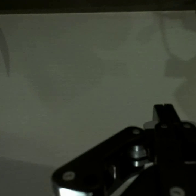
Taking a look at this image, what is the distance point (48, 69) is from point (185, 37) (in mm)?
287

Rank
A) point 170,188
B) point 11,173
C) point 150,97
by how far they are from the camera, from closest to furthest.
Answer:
point 170,188
point 150,97
point 11,173

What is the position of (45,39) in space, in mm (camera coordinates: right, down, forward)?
(-109, -125, 448)

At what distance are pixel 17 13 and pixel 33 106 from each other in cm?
20.6

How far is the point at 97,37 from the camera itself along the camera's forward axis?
408 mm

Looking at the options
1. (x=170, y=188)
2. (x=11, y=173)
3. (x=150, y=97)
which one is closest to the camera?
(x=170, y=188)

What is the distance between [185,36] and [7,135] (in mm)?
424

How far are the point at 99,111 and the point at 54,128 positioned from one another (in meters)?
0.10

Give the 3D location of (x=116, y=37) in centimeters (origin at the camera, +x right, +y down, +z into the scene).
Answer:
(3.7, -12.0, 39.3)

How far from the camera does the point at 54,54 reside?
17.46 inches

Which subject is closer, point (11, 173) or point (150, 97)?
point (150, 97)

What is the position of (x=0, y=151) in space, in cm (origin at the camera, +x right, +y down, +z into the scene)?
(-21.1, 11.7, 47.8)

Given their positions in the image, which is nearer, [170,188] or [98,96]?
[170,188]

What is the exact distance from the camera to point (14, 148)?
0.47m

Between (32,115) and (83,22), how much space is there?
0.739 ft

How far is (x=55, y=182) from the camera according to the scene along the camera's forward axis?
0.08 m

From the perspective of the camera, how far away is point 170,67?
35.8 centimetres

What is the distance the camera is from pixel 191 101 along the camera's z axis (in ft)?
1.11

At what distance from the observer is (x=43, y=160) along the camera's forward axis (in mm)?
440

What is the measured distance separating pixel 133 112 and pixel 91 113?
0.09 metres

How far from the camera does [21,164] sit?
0.46 m

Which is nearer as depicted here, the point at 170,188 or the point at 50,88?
the point at 170,188

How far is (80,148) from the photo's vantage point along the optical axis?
41.6 cm
